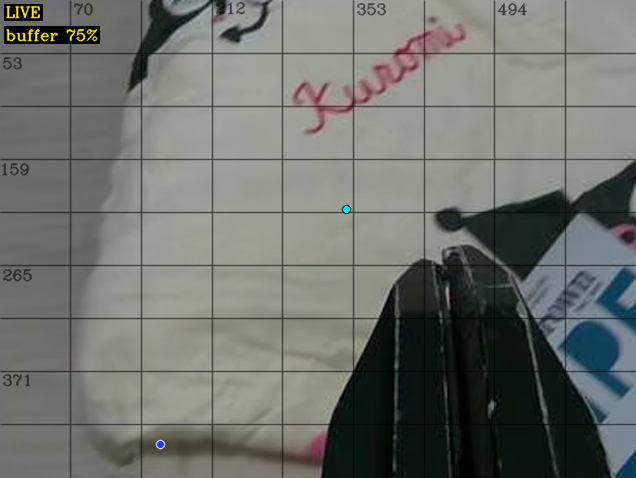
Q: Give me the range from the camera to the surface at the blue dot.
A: 0.406 m
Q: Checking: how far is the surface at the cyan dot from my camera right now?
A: 0.429 m
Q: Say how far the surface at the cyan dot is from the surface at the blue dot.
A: 0.169 m
